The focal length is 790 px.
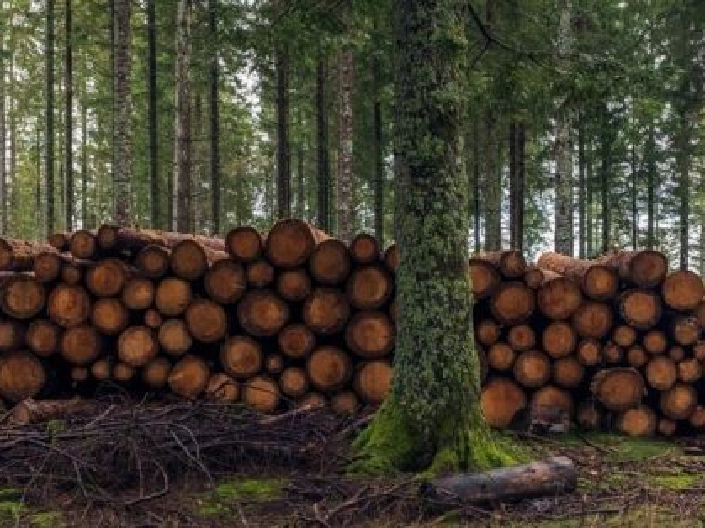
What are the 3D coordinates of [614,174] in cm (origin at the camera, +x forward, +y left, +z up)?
(2625, -873, 299)

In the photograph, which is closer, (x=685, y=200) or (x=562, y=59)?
(x=562, y=59)

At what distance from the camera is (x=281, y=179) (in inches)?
751

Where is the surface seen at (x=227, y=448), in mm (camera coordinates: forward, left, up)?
(5856, 928, -1372)

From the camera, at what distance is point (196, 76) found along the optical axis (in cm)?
2106

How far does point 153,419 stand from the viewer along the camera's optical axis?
6039mm

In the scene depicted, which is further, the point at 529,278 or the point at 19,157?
the point at 19,157

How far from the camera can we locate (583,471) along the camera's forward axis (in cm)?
611

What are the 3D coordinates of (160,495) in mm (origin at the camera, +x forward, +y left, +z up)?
(4971, 1214, -1464)

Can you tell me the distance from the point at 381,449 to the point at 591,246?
3042cm

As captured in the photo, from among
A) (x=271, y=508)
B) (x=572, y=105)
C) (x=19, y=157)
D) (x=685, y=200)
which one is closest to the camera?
(x=271, y=508)

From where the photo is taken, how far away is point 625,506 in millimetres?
5056

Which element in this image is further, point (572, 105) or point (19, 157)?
point (19, 157)

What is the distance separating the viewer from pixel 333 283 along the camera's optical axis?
7311mm

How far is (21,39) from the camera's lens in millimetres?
28130

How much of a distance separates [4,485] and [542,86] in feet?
18.7

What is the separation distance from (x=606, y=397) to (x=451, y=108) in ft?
11.2

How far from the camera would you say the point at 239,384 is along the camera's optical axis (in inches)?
291

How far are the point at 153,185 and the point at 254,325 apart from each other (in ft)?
44.1

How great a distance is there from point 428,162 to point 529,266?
2.42 meters

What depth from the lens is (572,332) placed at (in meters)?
7.54

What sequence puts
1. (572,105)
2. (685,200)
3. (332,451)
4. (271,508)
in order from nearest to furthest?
(271,508), (332,451), (572,105), (685,200)

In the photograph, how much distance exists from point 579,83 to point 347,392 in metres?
3.55
